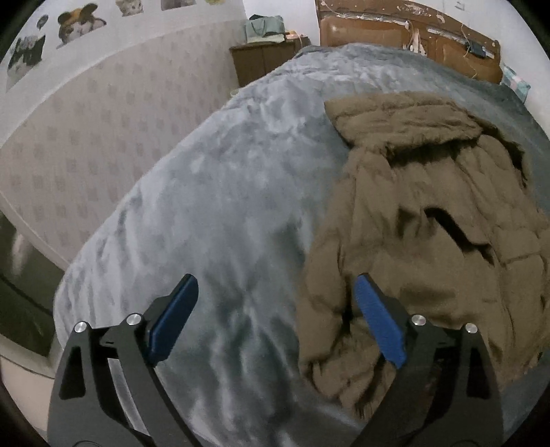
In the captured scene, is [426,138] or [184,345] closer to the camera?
[184,345]

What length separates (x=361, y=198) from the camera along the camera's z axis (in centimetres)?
19.4

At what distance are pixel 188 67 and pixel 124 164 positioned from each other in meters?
0.816

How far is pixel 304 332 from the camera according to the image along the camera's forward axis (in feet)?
0.499

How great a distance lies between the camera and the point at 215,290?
221 mm

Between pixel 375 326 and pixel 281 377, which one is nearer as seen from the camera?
pixel 375 326

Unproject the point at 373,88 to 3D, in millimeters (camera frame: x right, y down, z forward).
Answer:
(331, -440, 539)

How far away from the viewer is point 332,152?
1.136 ft

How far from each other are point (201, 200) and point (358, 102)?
0.343m

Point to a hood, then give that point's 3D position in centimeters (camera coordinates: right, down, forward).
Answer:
[406,120], at (23.7, -18.1, 29.2)

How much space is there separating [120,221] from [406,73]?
1.293 metres

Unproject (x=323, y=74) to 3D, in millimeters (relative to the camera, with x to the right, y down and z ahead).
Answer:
(200, -577, 666)

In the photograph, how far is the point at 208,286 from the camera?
22.4 cm

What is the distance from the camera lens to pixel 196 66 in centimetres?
116.7

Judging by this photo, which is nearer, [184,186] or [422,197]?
[422,197]

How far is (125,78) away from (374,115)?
48.16 inches

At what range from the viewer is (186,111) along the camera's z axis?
125.5 cm

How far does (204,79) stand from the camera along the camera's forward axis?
1.278 metres
